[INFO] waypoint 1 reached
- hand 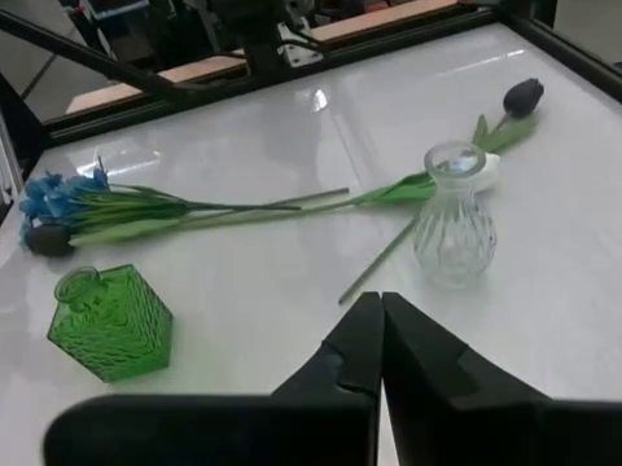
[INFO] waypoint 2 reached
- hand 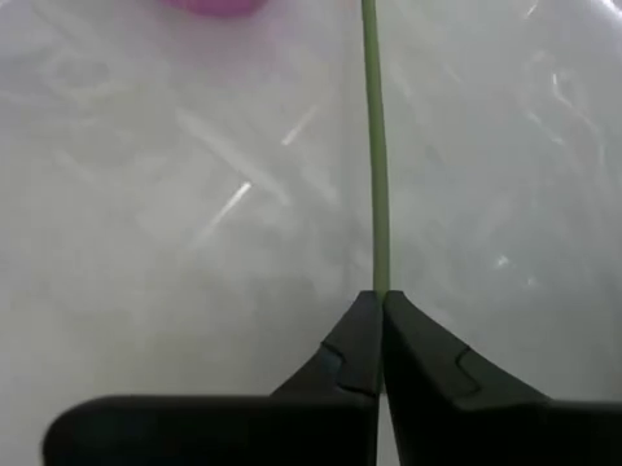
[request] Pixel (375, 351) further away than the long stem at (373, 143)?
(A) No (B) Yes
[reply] A
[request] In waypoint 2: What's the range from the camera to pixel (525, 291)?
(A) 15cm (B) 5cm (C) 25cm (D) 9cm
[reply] A
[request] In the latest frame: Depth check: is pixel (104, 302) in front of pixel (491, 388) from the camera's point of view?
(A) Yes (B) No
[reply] B
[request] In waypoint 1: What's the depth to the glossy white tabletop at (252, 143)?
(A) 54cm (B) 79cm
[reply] A
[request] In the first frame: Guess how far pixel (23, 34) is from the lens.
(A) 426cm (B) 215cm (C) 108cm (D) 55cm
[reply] D
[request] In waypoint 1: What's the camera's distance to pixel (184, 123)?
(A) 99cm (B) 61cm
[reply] B
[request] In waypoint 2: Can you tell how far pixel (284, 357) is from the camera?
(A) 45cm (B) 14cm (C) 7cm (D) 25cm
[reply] B
